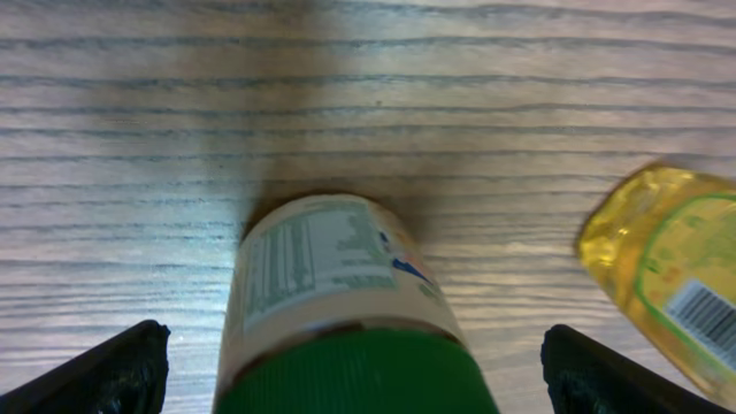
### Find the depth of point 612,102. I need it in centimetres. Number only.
13.4

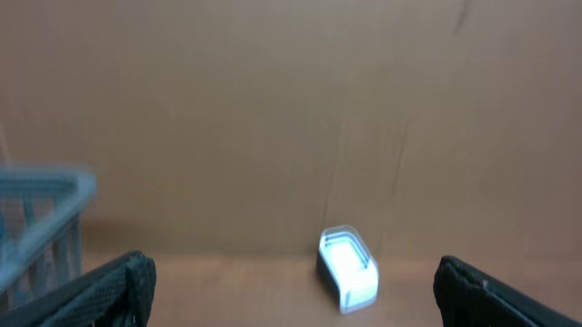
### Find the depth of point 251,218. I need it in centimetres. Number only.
65.7

